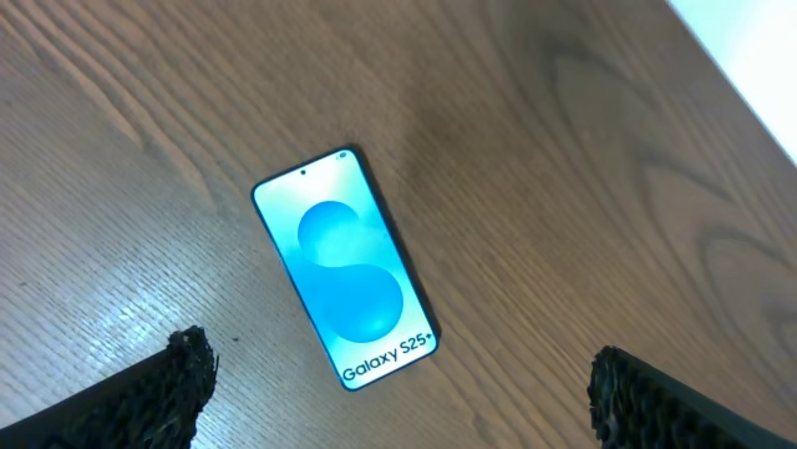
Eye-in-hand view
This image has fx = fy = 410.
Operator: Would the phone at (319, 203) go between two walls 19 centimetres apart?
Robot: yep
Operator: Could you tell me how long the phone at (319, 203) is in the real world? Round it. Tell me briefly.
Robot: Physically, the phone at (319, 203) is about 16 centimetres in length.
